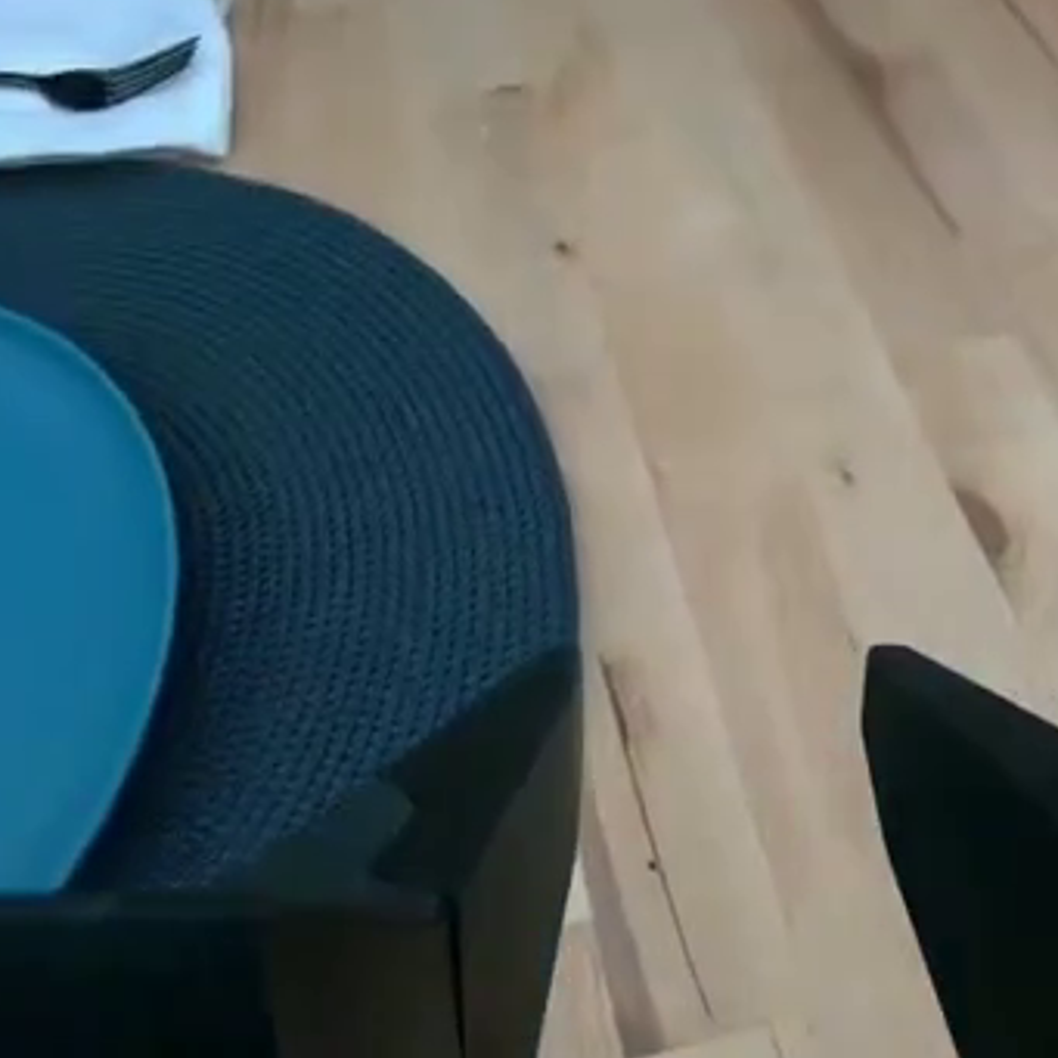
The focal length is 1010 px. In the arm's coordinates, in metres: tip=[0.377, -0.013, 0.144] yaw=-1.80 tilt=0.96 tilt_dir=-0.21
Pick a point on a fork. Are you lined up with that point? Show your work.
Fork: at (85, 88)
Where the gripper would land, going straight down: (686, 956)
Gap right in the image: about -0.232 m
Gap up in the image: about 0.319 m
Image right, in the arm's axes = (cos(yaw), sin(yaw)) = (cos(-1.80), sin(-1.80)) = (-0.227, -0.974)
Image up, in the arm's axes = (-sin(yaw), cos(yaw)) = (0.974, -0.227)
Move = gap right * image right + gap up * image up = -0.232 * (-0.227, -0.974) + 0.319 * (0.974, -0.227) = (0.363, 0.154) m
Target = tip + move = (0.377, -0.013) + (0.363, 0.154) = (0.740, 0.141) m
Distance to move = sqrt(0.363^2 + 0.154^2) = 0.394 m
Lined up (within 0.02 m)? 0.394 >= 0.02, so no
